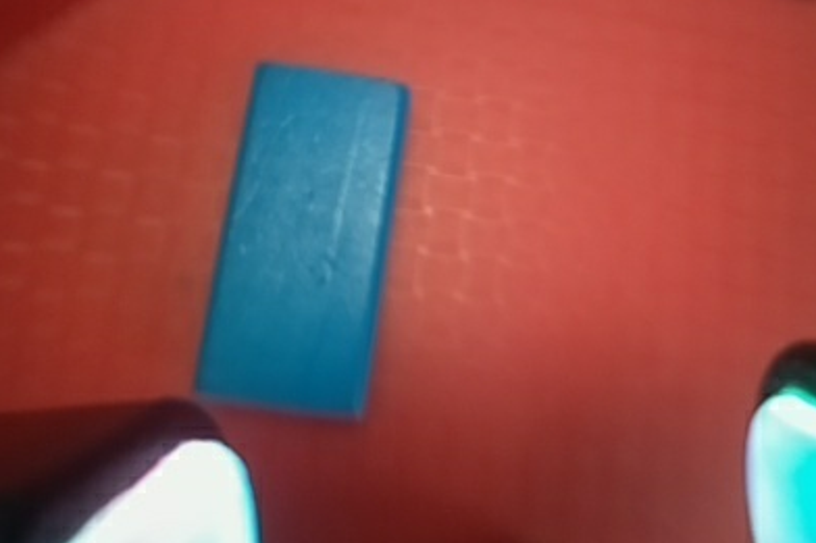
Q1. the blue block @ (292, 319) how wide
Tell me briefly.
A1. I'd put it at 30mm.

Q2. Compare the depth of the blue block @ (292, 319) and the red tray @ (696, 157). Which is farther? Tell me briefly.
A2. The red tray, by depth.

Q3. How far off is the red tray @ (696, 157) from the blue block @ (292, 319)? Tell me briefly.
A3. I get 93mm.

Q4. How long is the blue block @ (292, 319) please? Tell me briefly.
A4. 63mm or so.

